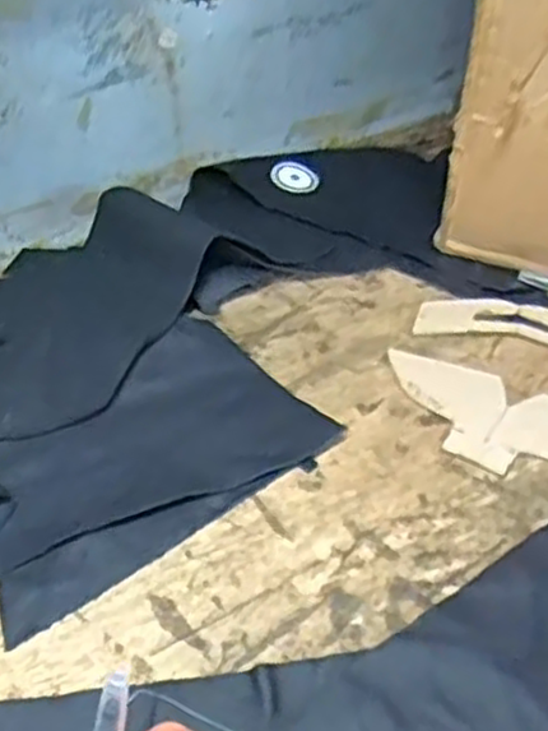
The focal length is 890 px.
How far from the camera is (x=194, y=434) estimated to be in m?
0.551

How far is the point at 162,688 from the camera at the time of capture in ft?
1.405

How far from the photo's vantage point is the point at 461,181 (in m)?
0.656

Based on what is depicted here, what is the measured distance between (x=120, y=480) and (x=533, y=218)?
1.126ft

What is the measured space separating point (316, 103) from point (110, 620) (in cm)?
51.5

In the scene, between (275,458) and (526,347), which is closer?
(275,458)

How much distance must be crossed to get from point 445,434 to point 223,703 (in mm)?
228

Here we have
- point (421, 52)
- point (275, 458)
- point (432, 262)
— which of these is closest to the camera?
point (275, 458)

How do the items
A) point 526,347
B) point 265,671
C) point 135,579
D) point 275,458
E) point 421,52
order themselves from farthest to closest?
point 421,52, point 526,347, point 275,458, point 135,579, point 265,671

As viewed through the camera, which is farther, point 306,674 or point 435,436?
point 435,436

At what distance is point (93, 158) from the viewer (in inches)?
27.83

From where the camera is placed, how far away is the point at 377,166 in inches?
32.13

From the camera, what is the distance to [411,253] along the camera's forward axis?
2.315ft

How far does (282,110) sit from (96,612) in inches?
19.09

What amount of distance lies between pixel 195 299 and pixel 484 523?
0.862 feet

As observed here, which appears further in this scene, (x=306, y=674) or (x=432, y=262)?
(x=432, y=262)

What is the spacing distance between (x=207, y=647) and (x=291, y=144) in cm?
49.2

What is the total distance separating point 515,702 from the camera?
0.435m

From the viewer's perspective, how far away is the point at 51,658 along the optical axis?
17.38 inches

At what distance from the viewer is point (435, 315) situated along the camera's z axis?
65.1 centimetres

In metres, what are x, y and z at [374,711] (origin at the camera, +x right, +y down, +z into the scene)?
(0.048, 0.166, 0.425)

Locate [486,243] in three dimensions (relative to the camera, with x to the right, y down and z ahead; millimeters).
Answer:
(155, -89, 681)

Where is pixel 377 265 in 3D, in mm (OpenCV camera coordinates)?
(78, -75, 696)
